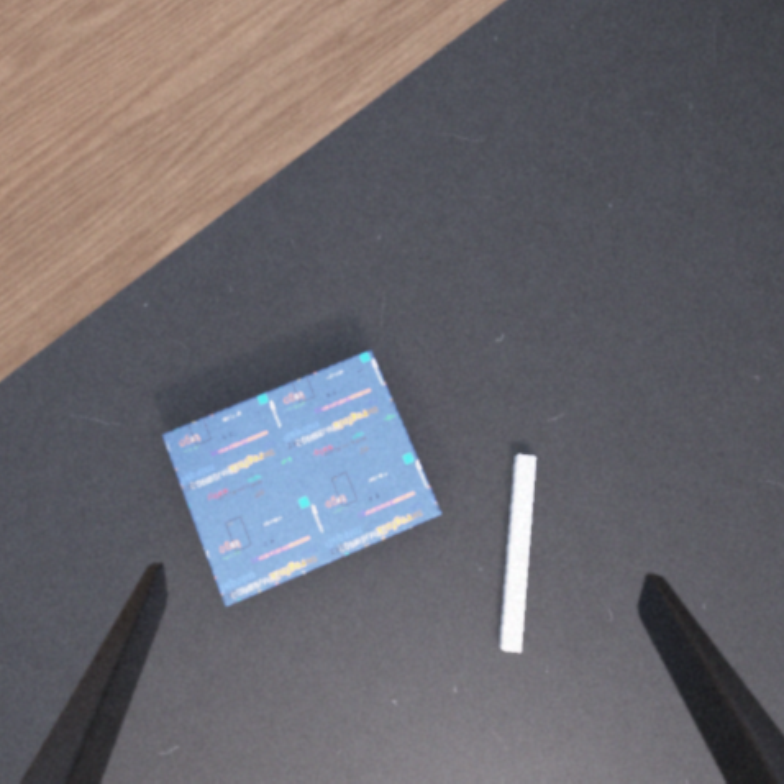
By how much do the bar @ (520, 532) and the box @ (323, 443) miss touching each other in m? 0.04 m
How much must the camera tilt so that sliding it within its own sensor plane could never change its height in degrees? 10°
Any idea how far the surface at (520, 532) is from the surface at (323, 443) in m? 0.12 m
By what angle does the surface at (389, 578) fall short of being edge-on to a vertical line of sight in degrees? 90°
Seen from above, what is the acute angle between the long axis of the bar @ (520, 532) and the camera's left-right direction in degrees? 83°
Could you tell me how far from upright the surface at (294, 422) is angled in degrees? 90°
